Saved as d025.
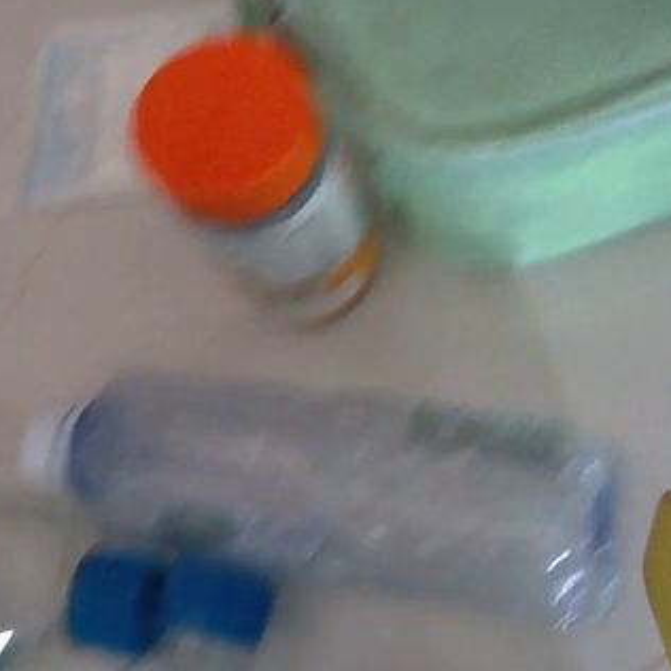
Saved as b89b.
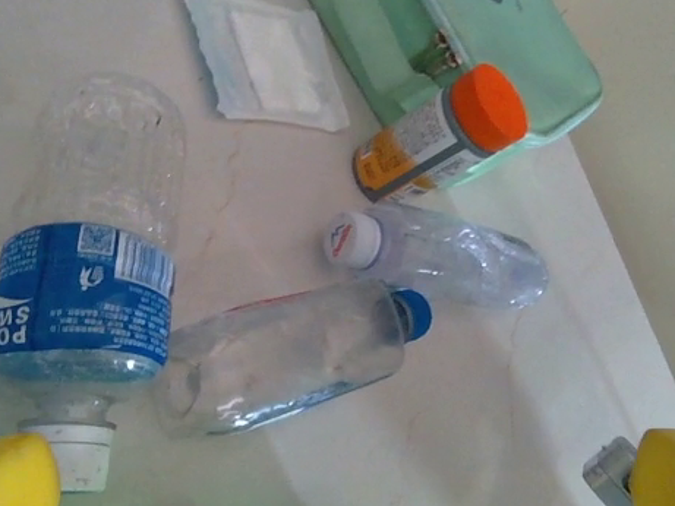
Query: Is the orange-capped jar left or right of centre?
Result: Right.
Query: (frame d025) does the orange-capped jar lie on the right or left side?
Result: Left.
